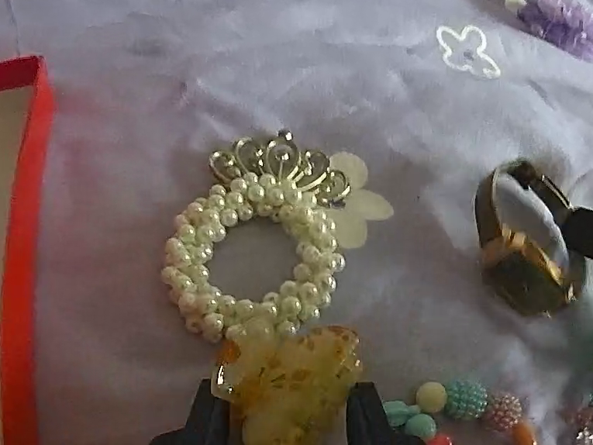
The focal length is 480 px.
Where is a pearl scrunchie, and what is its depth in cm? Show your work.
Position in the image: (250, 260)
Edges: (168, 291), (335, 228)
Apparent size = sqrt((335 - 168)^2 + (291 - 228)^2) = 178 px
Physical size ≈ 5.8 cm
Distance from the camera = focal length * physical size / apparent size = 480 * 5.8 / 178 = 15.6 cm
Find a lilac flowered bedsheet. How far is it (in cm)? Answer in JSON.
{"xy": [231, 20], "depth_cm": 21.0}
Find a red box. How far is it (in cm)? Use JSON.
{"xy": [33, 198], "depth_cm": 14.6}
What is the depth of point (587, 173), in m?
0.210
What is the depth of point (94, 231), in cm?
15.6
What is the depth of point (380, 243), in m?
0.167
